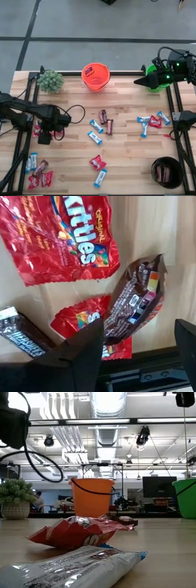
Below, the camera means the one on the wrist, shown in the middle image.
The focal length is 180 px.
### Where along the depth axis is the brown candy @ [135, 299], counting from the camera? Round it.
13 cm

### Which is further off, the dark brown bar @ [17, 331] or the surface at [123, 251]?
the dark brown bar @ [17, 331]

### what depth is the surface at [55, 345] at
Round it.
18 cm

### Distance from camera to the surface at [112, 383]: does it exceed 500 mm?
no

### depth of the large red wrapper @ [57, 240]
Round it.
12 cm

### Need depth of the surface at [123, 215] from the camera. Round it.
11 cm

